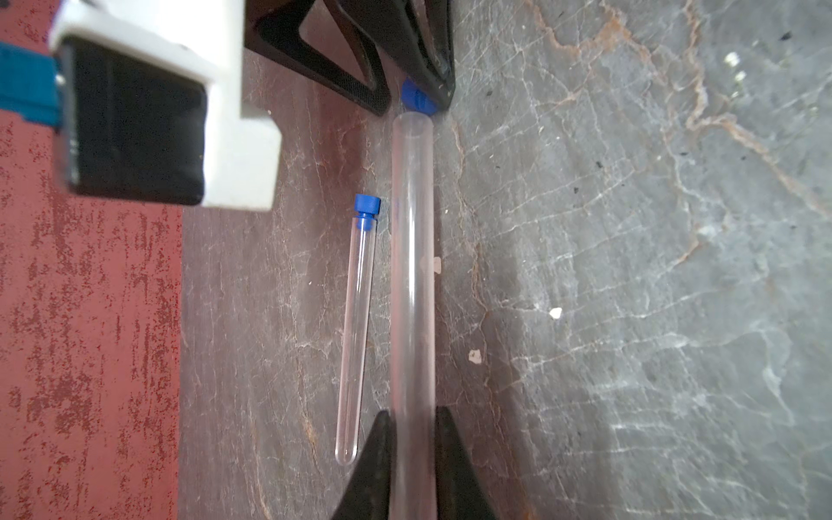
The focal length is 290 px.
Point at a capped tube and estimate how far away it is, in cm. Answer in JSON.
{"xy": [356, 336], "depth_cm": 19.7}
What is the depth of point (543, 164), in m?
0.128
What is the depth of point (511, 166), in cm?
13.7
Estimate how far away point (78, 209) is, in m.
0.387
